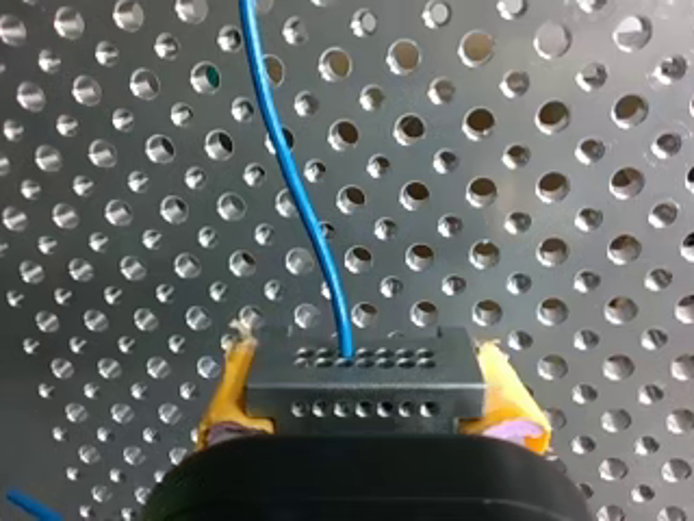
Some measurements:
(1) Is the distance from the camera to the point at (380, 222) smaller than the distance from the camera to the point at (181, 476)?
A: Yes B: No
Solution: B: No
(2) I want to know how far the point at (330, 27) is from the camera.
A: 18.7 cm B: 38.1 cm
Solution: A: 18.7 cm
(3) Of the two, the point at (536, 122) and the point at (116, 370), which one is farther back?
A: the point at (536, 122) B: the point at (116, 370)
Solution: B: the point at (116, 370)
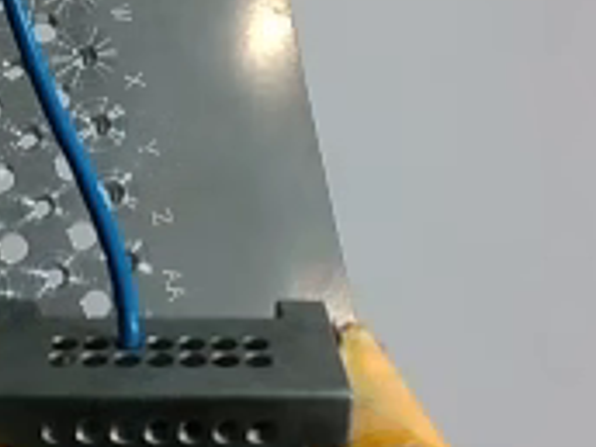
(4) I want to know how far the point at (71, 285) is from the camera.
A: 61.8 cm B: 13.0 cm C: 135.1 cm D: 28.3 cm
Solution: D: 28.3 cm
